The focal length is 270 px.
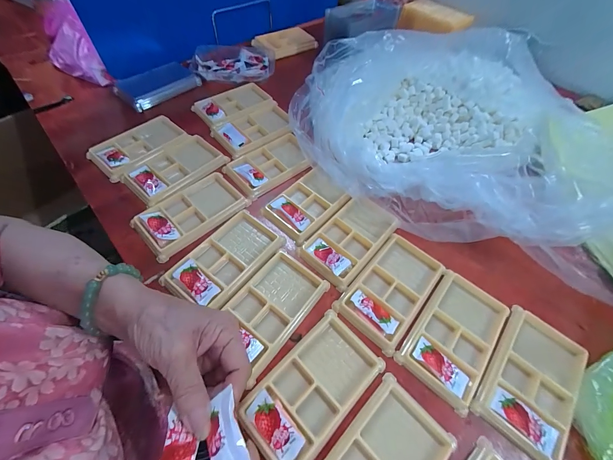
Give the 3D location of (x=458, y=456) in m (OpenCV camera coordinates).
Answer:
(0.139, 0.207, 0.250)

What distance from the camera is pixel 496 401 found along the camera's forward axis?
0.880 feet

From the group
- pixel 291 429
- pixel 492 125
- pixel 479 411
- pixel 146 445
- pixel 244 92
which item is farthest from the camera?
pixel 244 92

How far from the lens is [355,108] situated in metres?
0.426

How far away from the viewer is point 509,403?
0.875 feet

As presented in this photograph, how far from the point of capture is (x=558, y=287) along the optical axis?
345mm

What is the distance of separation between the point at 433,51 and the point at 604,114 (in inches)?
16.01

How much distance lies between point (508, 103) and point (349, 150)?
12.38 inches

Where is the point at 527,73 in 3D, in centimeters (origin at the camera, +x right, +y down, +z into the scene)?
(39.4, -28.0, 48.8)

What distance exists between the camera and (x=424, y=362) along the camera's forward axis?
0.277 meters

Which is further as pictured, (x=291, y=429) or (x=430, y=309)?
(x=430, y=309)

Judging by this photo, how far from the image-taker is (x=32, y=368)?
21.9cm

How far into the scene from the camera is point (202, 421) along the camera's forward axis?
188 mm

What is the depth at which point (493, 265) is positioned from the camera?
1.193 feet

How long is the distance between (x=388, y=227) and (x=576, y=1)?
3.319 ft

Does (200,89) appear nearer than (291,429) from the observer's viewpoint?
No

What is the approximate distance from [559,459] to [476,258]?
8.15 inches

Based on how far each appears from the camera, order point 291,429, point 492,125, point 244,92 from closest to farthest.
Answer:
point 291,429 → point 492,125 → point 244,92

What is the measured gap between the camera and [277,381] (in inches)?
10.55

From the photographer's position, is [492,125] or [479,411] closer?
[479,411]

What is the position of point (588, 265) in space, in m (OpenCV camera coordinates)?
(0.380, 0.048, 0.368)

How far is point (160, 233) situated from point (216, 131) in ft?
0.699

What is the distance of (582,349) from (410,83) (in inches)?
17.79
